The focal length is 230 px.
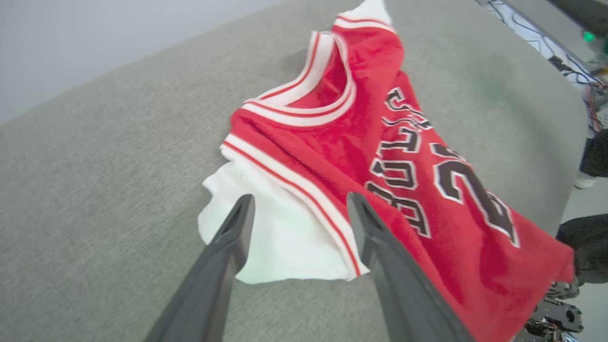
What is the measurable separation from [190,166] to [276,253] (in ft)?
0.361

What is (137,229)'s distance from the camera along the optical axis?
7.28 inches

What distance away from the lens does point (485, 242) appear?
176 mm

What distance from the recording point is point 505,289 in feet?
0.545

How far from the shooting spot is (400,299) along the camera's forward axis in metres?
0.062

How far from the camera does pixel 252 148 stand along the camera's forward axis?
0.215 m

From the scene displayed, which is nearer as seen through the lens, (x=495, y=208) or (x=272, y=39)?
(x=495, y=208)

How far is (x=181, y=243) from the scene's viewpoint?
185 millimetres

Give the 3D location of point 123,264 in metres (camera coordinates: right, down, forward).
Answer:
(-0.134, 0.075, 0.173)

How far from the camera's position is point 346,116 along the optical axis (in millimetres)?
237

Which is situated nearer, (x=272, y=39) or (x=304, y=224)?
(x=304, y=224)

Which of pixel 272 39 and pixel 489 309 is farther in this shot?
pixel 272 39

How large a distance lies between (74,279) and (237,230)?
17.5cm

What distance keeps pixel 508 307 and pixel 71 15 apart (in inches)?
21.05

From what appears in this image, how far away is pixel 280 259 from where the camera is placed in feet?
0.605

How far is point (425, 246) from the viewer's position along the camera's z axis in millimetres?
191

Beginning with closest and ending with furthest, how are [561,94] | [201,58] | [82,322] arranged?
[82,322], [201,58], [561,94]

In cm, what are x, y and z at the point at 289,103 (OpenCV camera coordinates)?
(-1.3, -6.3, 24.1)

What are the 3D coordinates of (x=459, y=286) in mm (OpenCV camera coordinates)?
(115, 89, 167)

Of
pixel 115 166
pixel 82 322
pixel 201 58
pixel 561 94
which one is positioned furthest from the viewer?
pixel 561 94

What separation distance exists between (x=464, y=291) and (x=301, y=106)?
0.680ft

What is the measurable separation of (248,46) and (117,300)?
29.2 cm

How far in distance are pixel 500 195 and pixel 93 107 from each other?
1.526ft
